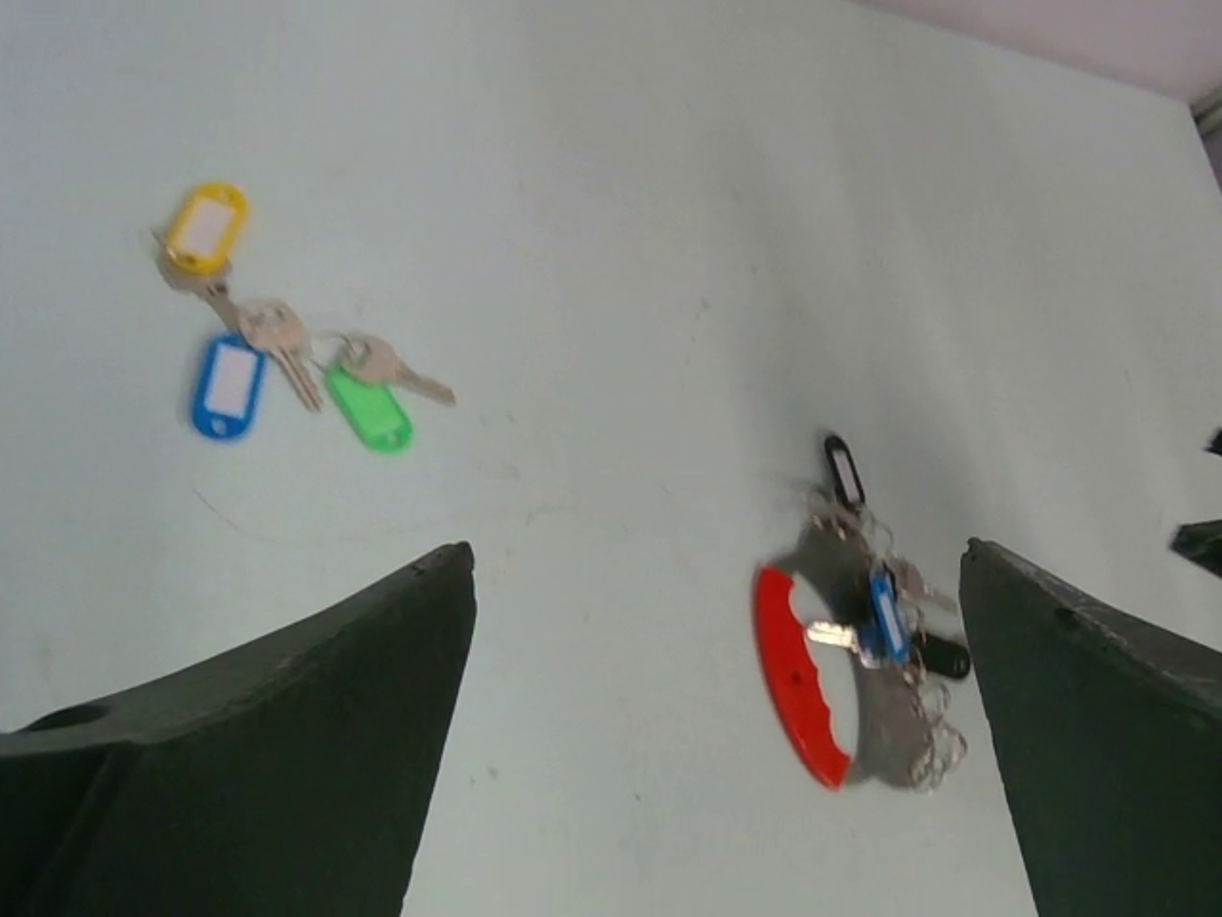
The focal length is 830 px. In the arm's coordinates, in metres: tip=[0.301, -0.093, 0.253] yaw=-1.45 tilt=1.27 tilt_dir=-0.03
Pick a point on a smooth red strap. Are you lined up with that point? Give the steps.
Smooth red strap: pixel (783, 648)
Spot straight below the gripper: (470, 689)
Gap right in the picture: about 0.157 m
Gap up in the picture: about 0.027 m
Picture right, in the arm's axes = (cos(yaw), sin(yaw)) = (cos(-1.45), sin(-1.45)) = (0.121, -0.993)
Picture up, in the arm's axes = (-sin(yaw), cos(yaw)) = (0.993, 0.121)
Move = gap right * picture right + gap up * picture up = 0.157 * (0.121, -0.993) + 0.027 * (0.993, 0.121) = (0.046, -0.153) m
Target = tip + move = (0.301, -0.093) + (0.046, -0.153) = (0.347, -0.246) m
Length of the move = sqrt(0.046^2 + (-0.153)^2) = 0.160 m
Lined up (within 0.02 m)? 0.160 >= 0.02, so no
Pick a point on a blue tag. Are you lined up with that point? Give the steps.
Blue tag: pixel (233, 363)
Spot straight below the gripper: (470, 689)
Gap right in the picture: about -0.114 m
Gap up in the picture: about 0.131 m
Picture right, in the arm's axes = (cos(yaw), sin(yaw)) = (cos(-1.45), sin(-1.45)) = (0.121, -0.993)
Picture up, in the arm's axes = (-sin(yaw), cos(yaw)) = (0.993, 0.121)
Move = gap right * picture right + gap up * picture up = -0.114 * (0.121, -0.993) + 0.131 * (0.993, 0.121) = (0.116, 0.129) m
Target = tip + move = (0.301, -0.093) + (0.116, 0.129) = (0.417, 0.036) m
Length of the move = sqrt(0.116^2 + 0.129^2) = 0.173 m
Lined up (within 0.02 m)? 0.173 >= 0.02, so no
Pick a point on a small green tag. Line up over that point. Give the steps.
Small green tag: pixel (379, 421)
Spot straight below the gripper: (470, 689)
Gap right in the picture: about -0.052 m
Gap up in the picture: about 0.116 m
Picture right, in the arm's axes = (cos(yaw), sin(yaw)) = (cos(-1.45), sin(-1.45)) = (0.121, -0.993)
Picture up, in the arm's axes = (-sin(yaw), cos(yaw)) = (0.993, 0.121)
Move = gap right * picture right + gap up * picture up = -0.052 * (0.121, -0.993) + 0.116 * (0.993, 0.121) = (0.109, 0.066) m
Target = tip + move = (0.301, -0.093) + (0.109, 0.066) = (0.410, -0.027) m
Length of the move = sqrt(0.109^2 + 0.066^2) = 0.127 m
Already lined up (within 0.02 m)? 0.127 >= 0.02, so no
